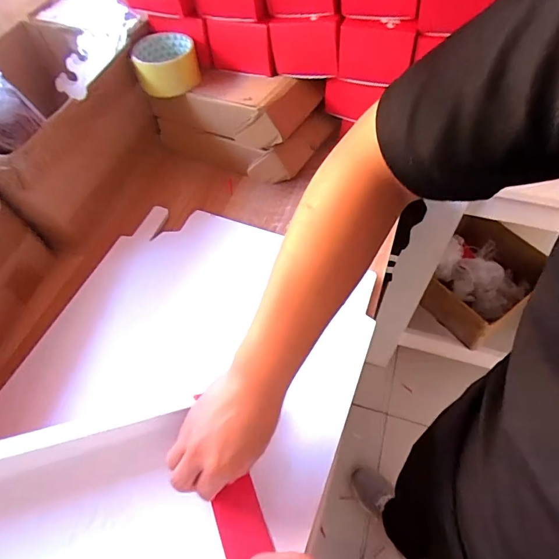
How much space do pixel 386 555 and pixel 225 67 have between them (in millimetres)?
1160

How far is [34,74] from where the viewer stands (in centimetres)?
61.3

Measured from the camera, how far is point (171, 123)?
60.2 centimetres

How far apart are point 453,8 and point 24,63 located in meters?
0.584

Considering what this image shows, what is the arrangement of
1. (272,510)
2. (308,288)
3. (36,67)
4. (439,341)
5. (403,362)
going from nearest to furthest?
(308,288) → (272,510) → (36,67) → (439,341) → (403,362)

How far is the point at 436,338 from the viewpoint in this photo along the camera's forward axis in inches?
44.27

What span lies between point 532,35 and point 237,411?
306 millimetres

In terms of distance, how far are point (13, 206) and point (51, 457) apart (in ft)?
0.939

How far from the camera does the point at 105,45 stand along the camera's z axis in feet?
1.762

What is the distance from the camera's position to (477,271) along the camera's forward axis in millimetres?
1117

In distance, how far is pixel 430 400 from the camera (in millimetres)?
1276

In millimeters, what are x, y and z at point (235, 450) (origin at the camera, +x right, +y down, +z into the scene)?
(-35, 138, 331)

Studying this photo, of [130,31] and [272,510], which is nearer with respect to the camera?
[272,510]

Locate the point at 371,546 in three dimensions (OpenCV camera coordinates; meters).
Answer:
(0.241, 0.696, 1.069)

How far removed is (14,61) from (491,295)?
1.145m

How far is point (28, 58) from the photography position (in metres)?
0.591

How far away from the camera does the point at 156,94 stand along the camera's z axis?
0.556 meters

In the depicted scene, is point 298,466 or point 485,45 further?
point 298,466

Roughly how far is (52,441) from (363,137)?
0.356m

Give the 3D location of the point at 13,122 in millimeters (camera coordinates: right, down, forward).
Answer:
(-257, -151, 395)

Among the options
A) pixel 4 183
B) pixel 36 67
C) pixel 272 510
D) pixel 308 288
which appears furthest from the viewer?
pixel 36 67

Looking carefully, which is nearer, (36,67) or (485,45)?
(485,45)

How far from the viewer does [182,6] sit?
1.670 ft
